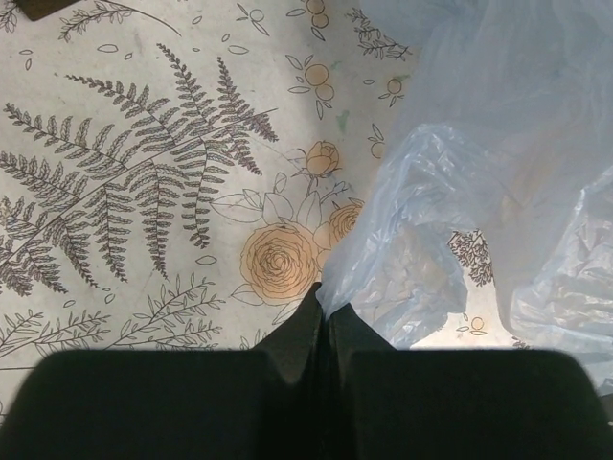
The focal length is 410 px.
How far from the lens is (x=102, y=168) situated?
0.644 ft

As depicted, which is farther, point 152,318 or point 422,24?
point 422,24

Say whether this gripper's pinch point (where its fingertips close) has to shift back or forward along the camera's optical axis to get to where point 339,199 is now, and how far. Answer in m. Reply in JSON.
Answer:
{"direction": "forward", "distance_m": 0.066}

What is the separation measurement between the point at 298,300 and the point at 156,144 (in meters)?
0.102

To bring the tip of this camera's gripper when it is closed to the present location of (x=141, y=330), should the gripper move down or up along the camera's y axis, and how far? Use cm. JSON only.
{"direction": "down", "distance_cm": 2.6}

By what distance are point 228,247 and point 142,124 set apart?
0.071 m

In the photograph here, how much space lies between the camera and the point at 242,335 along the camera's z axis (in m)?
0.204

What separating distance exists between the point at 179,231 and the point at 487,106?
174 mm

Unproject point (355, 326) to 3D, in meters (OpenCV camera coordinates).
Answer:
(0.012, 0.024, 0.100)

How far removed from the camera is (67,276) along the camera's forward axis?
192 mm

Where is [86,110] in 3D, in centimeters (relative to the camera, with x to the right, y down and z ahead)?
(-10.1, -5.5, 19.6)

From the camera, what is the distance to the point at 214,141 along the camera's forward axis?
205mm

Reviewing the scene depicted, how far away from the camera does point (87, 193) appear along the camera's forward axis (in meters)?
0.195

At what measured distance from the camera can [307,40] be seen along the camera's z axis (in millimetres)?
215

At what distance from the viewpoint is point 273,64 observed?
21.2 cm

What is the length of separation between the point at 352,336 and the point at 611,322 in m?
0.227

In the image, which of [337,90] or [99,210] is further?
[337,90]

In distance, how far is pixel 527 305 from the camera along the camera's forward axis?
228 mm

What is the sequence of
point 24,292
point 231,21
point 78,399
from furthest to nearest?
point 231,21 → point 24,292 → point 78,399

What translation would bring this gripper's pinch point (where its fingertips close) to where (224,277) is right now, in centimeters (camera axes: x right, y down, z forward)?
(-4.7, 0.3, 5.4)

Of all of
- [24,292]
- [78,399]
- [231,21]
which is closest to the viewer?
[78,399]

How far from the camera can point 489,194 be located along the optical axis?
8.71 inches

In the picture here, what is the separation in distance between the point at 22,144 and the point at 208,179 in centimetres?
8.1

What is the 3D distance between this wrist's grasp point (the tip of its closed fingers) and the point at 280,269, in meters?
0.063

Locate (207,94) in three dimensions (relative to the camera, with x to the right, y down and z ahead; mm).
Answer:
(-48, -66, 205)

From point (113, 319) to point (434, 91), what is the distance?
0.651 feet

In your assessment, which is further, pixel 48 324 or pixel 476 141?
pixel 476 141
